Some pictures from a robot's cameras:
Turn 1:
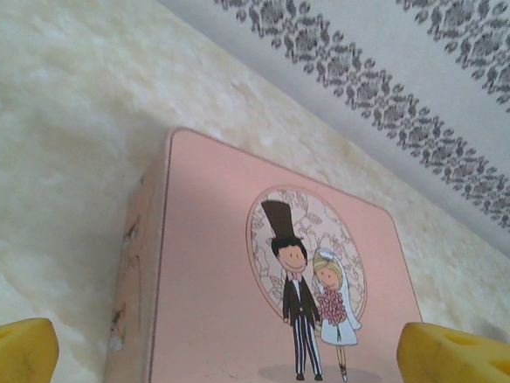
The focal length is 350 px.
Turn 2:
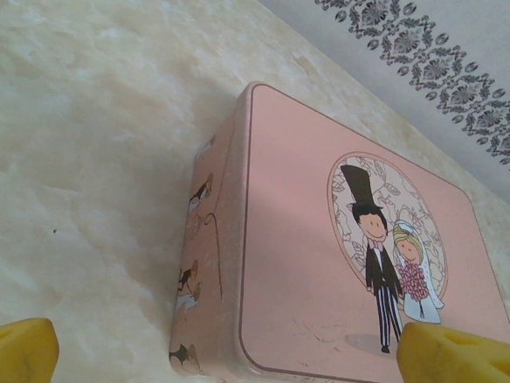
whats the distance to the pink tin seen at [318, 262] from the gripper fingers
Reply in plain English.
The pink tin seen at [318, 262] is 0.106 m away.
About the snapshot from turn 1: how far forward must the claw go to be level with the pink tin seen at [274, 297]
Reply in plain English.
Approximately 0.103 m.
